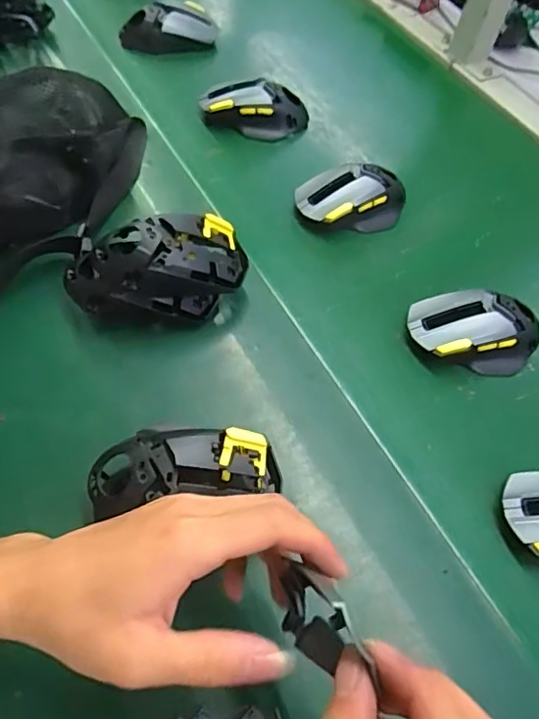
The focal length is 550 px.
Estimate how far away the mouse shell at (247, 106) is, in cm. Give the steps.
Opposite edges: (202, 97), (308, 126)
Real size: about 12.2 cm
Size in pixels = sqrt((308 - 202)^2 + (126 - 97)^2) = 110 px
Depth = focal length * real size / size in pixels = 550 * 12.2 / 110 = 61.0 cm
